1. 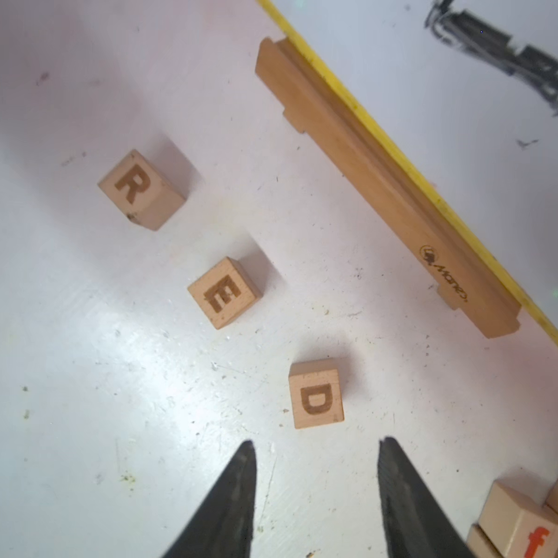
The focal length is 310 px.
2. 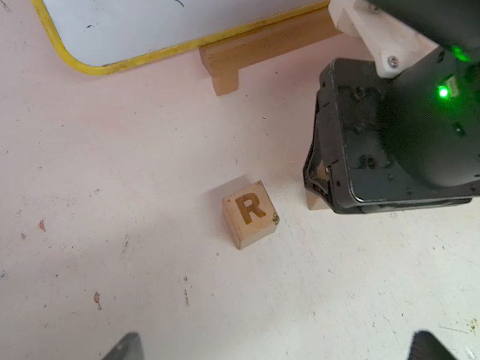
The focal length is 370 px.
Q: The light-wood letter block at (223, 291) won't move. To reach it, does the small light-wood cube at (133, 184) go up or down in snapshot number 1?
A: down
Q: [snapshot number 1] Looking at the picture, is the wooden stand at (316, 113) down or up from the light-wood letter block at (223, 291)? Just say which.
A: up
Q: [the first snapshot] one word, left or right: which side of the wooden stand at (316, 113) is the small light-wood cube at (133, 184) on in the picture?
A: left
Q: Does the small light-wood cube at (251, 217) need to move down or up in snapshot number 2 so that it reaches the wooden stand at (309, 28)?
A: up
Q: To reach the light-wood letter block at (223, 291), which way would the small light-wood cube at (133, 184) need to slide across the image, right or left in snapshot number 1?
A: right
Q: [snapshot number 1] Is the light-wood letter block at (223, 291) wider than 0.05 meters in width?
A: no
